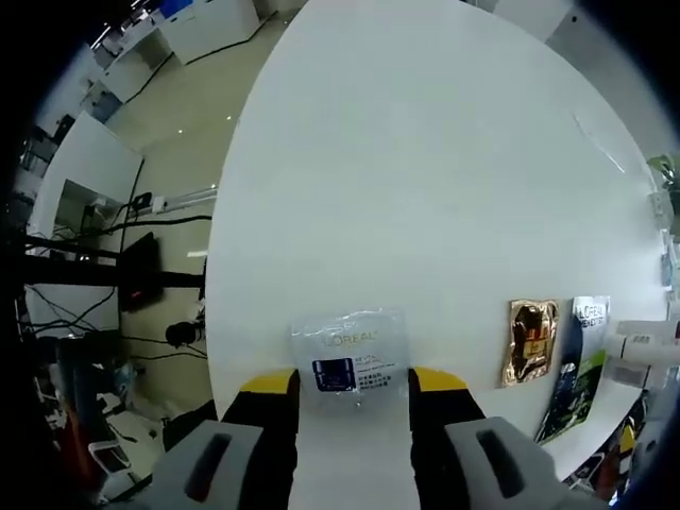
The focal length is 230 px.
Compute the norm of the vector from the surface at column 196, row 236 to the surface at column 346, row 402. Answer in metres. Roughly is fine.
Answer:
roughly 1.04 metres
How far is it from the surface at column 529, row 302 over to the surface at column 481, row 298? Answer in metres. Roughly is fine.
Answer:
roughly 0.05 metres
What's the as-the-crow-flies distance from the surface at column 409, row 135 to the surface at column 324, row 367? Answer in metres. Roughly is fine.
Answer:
roughly 0.16 metres
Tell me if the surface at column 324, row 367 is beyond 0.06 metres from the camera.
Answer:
yes
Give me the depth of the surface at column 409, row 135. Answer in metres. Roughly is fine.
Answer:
roughly 0.13 metres
